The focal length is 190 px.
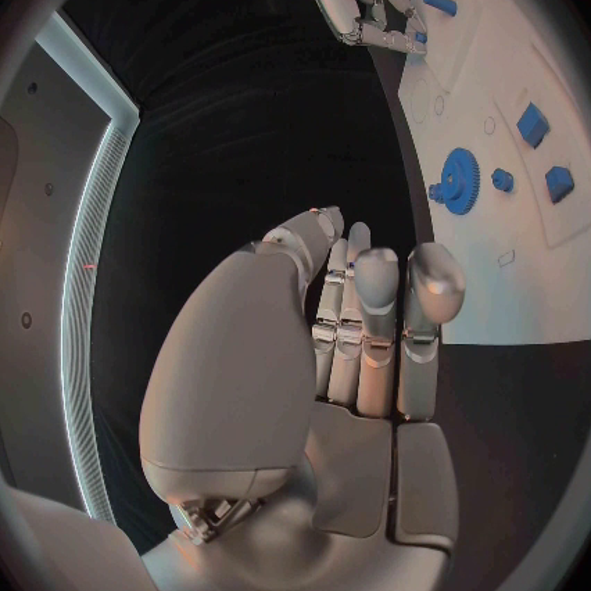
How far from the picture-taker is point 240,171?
0.704m

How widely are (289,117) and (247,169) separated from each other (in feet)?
0.886

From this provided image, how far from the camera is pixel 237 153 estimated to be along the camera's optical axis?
0.714 meters

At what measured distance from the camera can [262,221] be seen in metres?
0.668

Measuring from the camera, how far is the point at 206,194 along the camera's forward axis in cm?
72.4

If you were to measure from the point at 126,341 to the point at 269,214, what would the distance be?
90.7 cm

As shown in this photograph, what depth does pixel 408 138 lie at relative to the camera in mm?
258

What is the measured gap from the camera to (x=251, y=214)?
678 mm

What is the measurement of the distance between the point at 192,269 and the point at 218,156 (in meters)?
0.436

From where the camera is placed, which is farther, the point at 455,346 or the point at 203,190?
the point at 203,190

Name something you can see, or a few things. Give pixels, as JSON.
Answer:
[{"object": "gear", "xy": [455, 181]}]

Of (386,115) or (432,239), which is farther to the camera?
(386,115)

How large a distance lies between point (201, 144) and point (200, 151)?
36 mm

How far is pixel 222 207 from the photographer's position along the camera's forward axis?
70.3 centimetres

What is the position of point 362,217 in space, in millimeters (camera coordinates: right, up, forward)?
(233, 216, 607)

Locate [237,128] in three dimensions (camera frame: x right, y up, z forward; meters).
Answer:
(-0.267, 0.627, 0.726)

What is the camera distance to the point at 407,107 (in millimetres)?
237

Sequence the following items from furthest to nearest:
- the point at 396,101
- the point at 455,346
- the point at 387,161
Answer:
1. the point at 387,161
2. the point at 396,101
3. the point at 455,346
